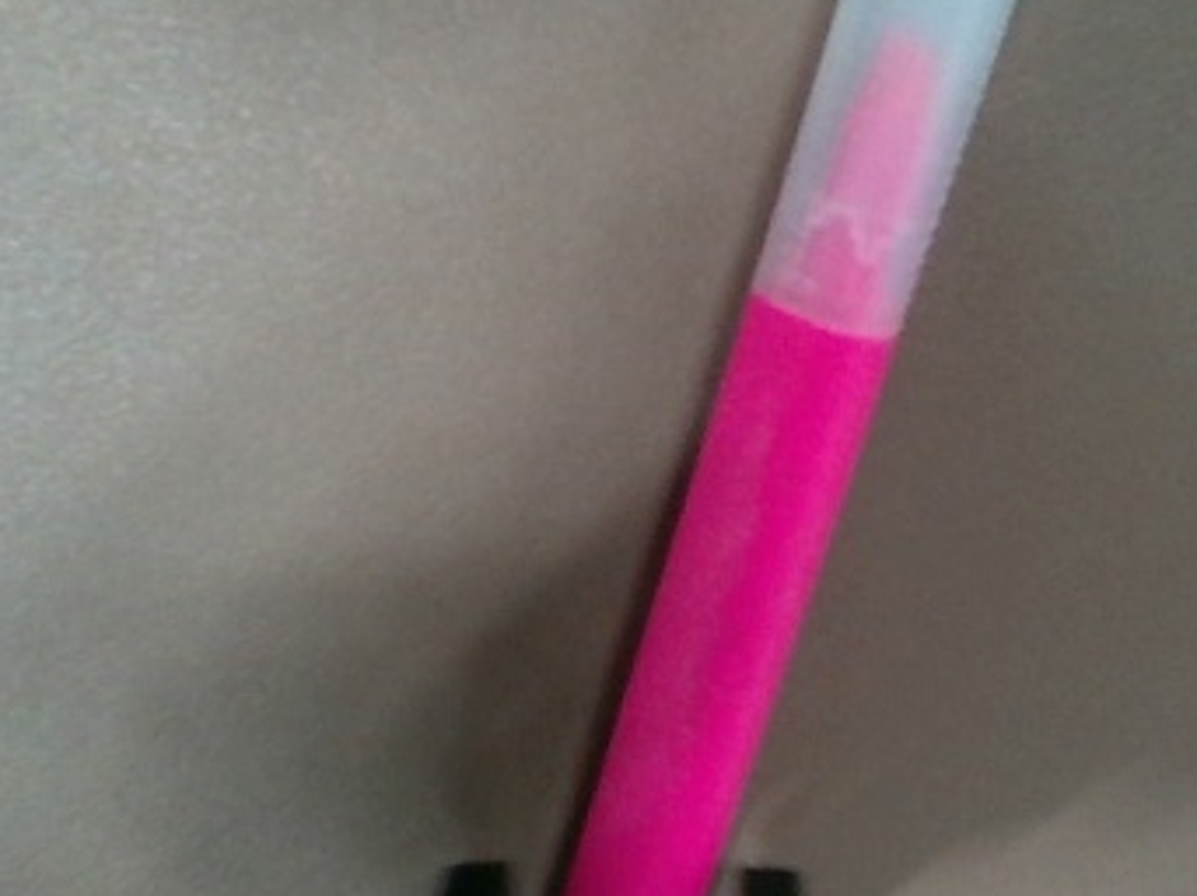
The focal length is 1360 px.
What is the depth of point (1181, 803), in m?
0.16
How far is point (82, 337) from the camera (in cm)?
13.0
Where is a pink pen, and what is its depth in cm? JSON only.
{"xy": [929, 1], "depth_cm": 12.4}
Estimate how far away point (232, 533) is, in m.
0.14
